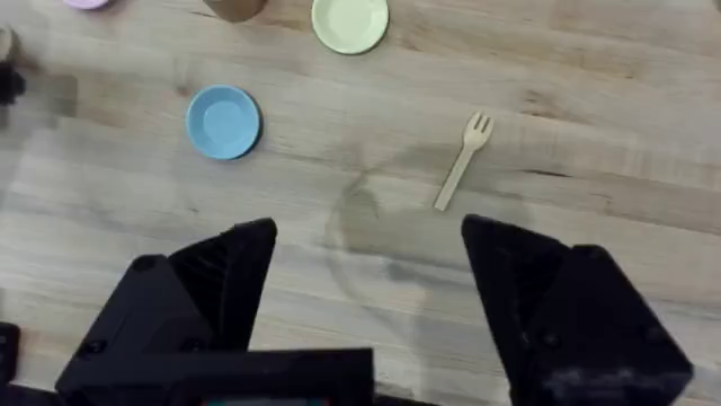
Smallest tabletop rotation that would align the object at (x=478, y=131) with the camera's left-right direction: 63 deg
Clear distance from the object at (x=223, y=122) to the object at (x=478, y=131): 20.0 centimetres
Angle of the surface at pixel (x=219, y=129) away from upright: 89 deg
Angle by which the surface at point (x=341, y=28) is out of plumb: 88 deg
